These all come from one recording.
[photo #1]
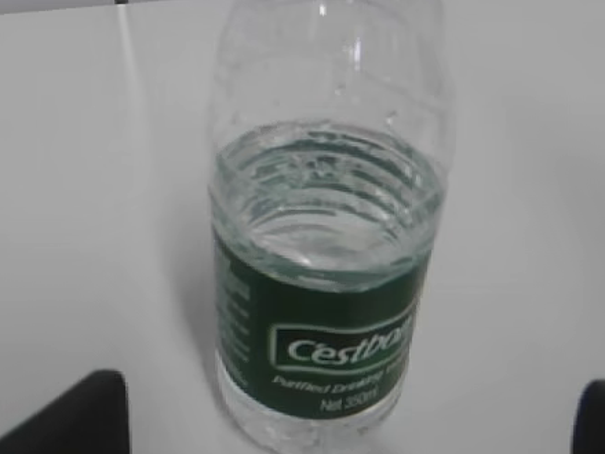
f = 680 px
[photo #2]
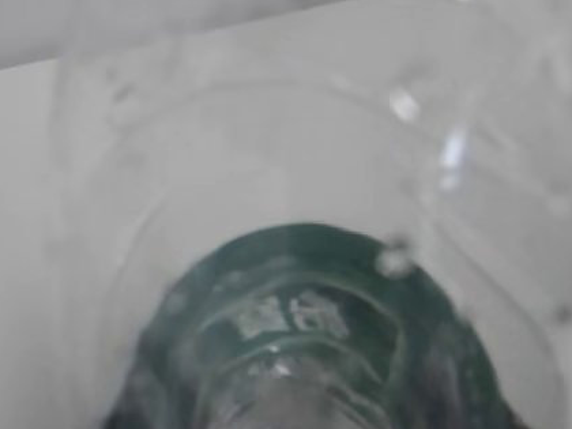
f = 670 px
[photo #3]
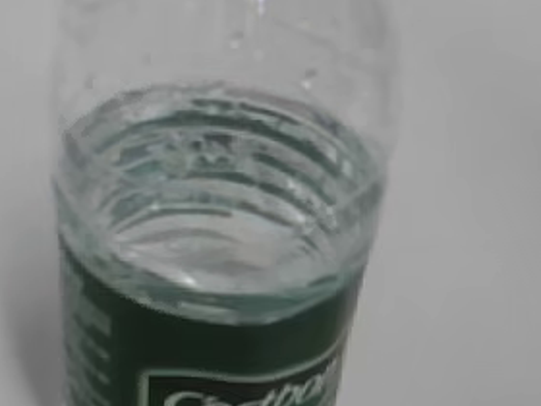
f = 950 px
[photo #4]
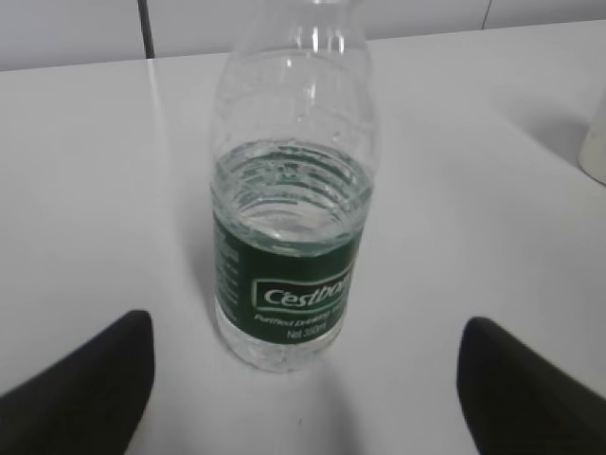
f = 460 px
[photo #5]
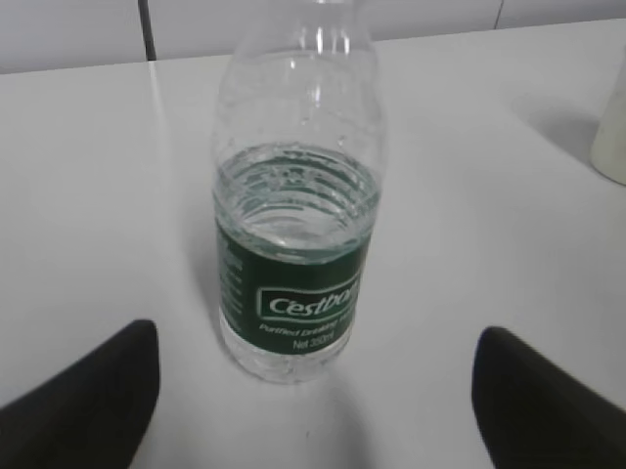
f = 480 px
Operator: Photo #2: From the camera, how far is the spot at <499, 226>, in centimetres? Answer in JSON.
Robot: {"answer_cm": 24.6}
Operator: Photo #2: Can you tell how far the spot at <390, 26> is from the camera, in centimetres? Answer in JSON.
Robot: {"answer_cm": 35.7}
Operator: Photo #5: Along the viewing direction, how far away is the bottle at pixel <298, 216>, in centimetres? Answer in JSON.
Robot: {"answer_cm": 15.3}
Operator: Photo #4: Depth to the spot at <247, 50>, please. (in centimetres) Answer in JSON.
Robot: {"answer_cm": 47.5}
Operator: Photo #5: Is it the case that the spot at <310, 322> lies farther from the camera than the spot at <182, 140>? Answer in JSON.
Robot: {"answer": false}
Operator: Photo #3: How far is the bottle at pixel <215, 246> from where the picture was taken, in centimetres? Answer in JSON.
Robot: {"answer_cm": 15.2}
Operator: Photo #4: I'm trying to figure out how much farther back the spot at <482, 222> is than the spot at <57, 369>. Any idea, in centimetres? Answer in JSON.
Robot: {"answer_cm": 20.8}
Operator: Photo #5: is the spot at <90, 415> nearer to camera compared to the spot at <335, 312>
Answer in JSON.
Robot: {"answer": true}
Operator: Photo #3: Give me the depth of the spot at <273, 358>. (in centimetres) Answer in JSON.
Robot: {"answer_cm": 15.9}
